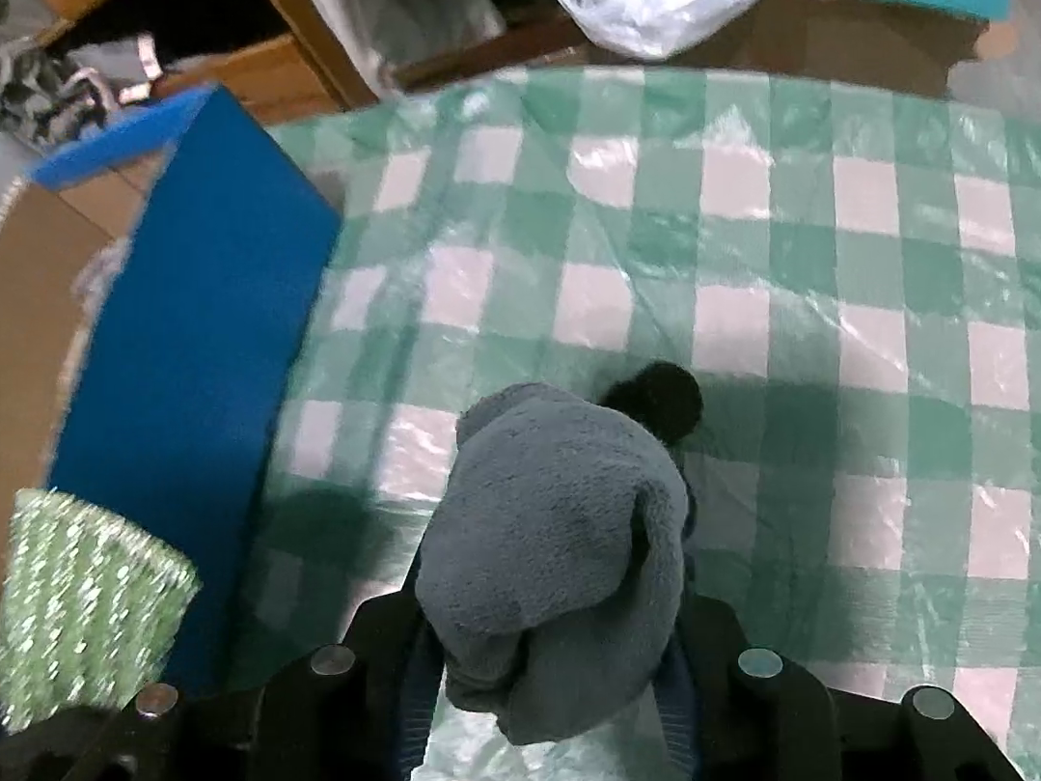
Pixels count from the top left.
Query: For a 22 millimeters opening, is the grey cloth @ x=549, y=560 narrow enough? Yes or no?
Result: No
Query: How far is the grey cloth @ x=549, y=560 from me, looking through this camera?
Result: About 0.079 meters
